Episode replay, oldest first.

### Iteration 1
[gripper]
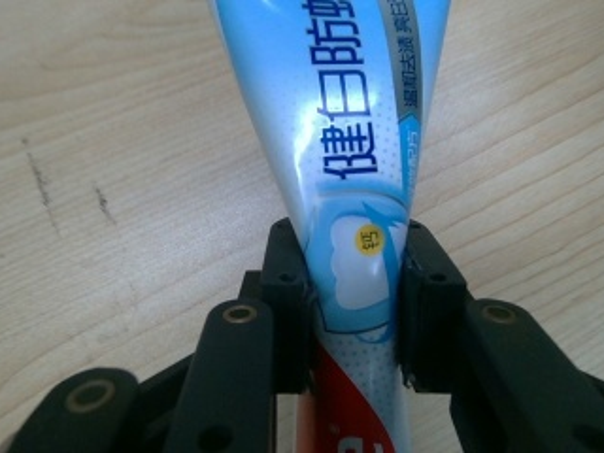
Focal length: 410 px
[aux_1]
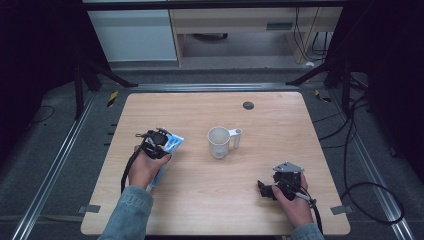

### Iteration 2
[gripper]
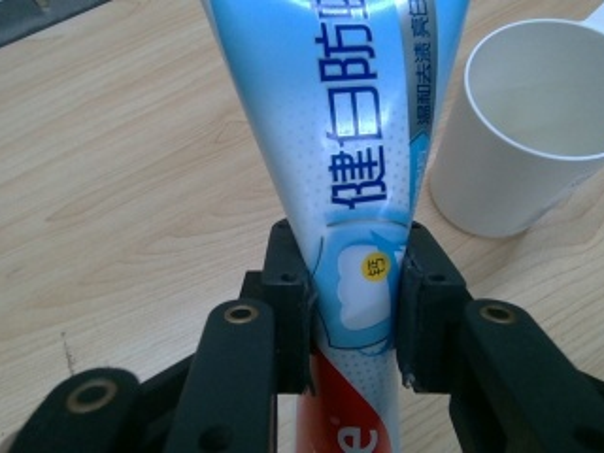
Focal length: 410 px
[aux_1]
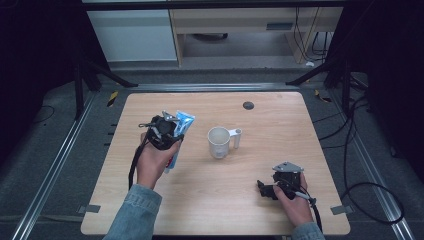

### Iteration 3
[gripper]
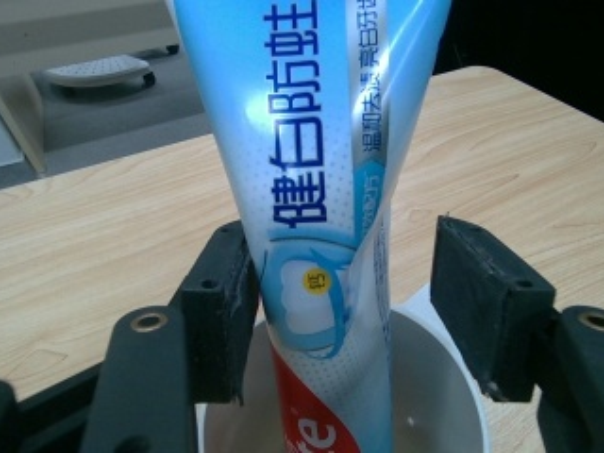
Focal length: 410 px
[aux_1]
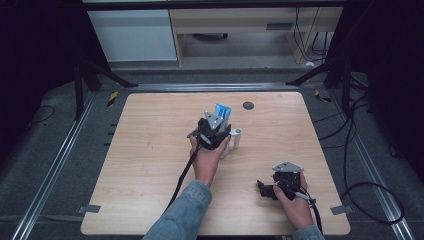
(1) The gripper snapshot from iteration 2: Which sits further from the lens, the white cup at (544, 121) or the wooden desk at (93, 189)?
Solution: I'd go with the wooden desk.
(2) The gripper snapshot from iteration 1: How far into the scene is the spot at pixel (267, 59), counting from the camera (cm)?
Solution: Depth: 7.5 cm.
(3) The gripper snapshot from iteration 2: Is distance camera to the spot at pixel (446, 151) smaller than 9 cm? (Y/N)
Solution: N.
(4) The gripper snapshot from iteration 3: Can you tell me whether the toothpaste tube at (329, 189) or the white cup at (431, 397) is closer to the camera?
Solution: That's the toothpaste tube.
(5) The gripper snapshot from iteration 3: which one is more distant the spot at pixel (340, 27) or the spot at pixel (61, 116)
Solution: the spot at pixel (61, 116)
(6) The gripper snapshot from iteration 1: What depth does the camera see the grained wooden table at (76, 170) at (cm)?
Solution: 16.3 cm or so.
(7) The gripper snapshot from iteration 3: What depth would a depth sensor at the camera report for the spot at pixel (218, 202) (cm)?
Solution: Somewhere near 32.2 cm.
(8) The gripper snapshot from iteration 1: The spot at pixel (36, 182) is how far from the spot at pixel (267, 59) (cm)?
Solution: That's roughly 13.3 cm.
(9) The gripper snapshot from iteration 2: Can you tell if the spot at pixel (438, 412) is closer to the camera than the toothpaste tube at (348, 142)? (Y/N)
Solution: N.
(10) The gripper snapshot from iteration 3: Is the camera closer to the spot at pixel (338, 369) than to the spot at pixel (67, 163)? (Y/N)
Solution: Y.
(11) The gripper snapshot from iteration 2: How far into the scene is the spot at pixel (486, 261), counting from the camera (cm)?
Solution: 24.3 cm, roughly.
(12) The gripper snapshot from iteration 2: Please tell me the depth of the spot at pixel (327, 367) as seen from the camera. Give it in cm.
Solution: 9.1 cm, roughly.
